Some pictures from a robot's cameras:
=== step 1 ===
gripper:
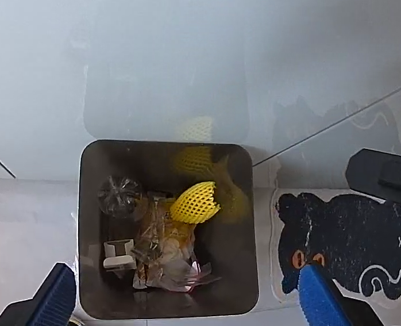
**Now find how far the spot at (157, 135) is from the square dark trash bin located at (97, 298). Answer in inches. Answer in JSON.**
{"result_in": 8}

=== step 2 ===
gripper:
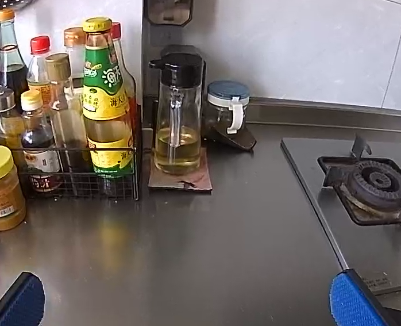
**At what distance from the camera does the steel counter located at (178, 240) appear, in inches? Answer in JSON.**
{"result_in": 19}

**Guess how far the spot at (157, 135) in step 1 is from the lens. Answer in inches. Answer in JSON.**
{"result_in": 15}

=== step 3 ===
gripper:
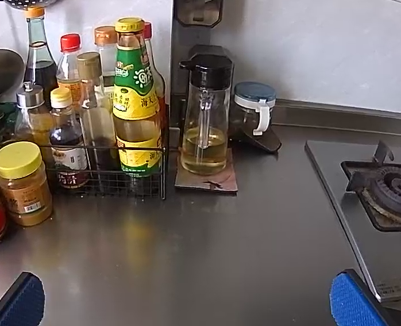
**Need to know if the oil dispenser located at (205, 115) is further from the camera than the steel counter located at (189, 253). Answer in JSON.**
{"result": true}

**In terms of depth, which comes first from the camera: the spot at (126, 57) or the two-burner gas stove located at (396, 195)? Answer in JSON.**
{"result": "spot at (126, 57)"}

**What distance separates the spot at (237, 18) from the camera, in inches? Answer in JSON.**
{"result_in": 27}

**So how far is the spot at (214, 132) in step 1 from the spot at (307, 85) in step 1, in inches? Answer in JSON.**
{"result_in": 5}

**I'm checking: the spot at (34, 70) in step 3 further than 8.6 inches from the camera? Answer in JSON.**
{"result": true}

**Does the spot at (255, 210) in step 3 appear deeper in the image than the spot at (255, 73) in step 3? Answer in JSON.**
{"result": false}

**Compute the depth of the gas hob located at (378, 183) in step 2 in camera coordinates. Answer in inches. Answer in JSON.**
{"result_in": 23}

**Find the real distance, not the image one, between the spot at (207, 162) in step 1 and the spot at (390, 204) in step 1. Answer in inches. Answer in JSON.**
{"result_in": 29}

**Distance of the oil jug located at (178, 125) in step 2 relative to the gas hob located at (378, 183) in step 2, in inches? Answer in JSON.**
{"result_in": 15}

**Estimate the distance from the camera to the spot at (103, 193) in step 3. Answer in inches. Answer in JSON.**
{"result_in": 22}

